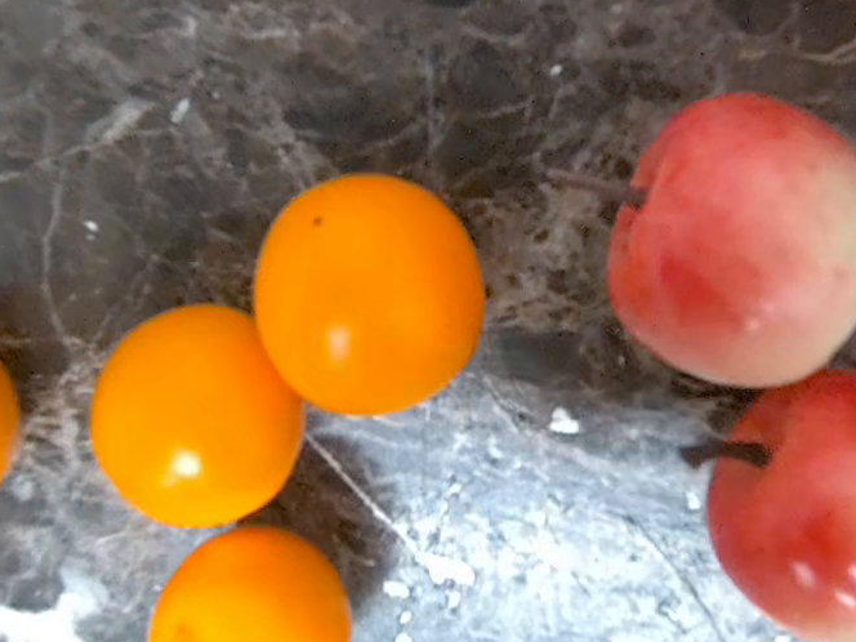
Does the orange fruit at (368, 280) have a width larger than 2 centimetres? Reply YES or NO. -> YES.
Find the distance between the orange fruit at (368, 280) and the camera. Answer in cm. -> Seen from the camera, the orange fruit at (368, 280) lies at a depth of 11.7 centimetres.
